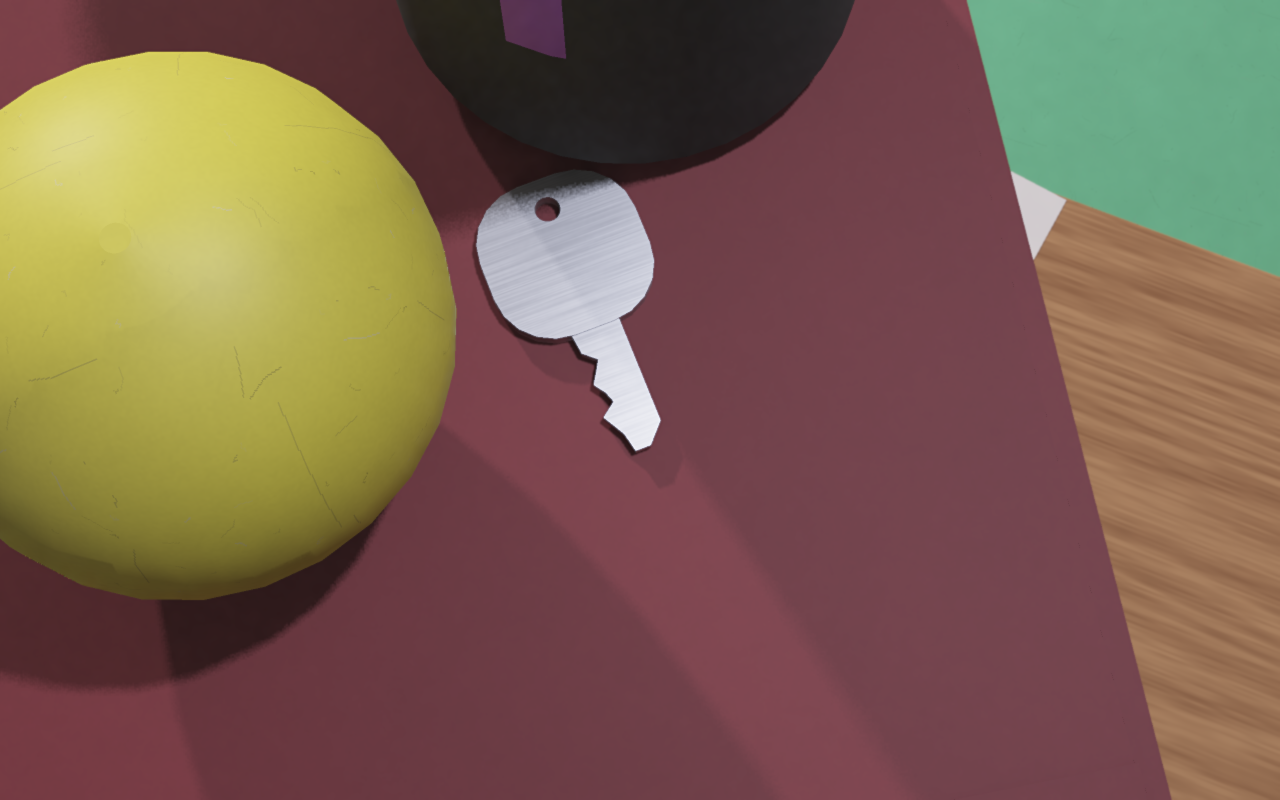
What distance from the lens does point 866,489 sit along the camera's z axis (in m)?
0.304

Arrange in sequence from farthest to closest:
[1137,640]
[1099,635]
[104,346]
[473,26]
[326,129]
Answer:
[1137,640], [1099,635], [473,26], [326,129], [104,346]

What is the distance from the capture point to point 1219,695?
87.3 cm

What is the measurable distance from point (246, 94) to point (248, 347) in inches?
1.37

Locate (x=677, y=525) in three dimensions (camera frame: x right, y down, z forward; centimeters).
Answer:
(0.6, 1.9, 30.3)

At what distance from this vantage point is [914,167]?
12.47 inches

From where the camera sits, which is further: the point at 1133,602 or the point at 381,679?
the point at 1133,602

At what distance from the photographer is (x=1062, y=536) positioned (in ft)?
0.991

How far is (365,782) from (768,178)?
11.0cm

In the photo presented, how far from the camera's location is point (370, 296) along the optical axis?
249 mm

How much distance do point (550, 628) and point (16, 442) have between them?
0.089 m

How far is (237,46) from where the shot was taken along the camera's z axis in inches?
12.67

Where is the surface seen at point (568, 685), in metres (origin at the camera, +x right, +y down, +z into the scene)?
(-0.010, 0.042, 0.297)

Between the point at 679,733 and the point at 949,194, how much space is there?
3.67 inches

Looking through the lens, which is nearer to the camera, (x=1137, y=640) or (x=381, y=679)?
(x=381, y=679)

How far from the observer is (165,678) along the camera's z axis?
297 millimetres

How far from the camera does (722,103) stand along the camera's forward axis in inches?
11.61
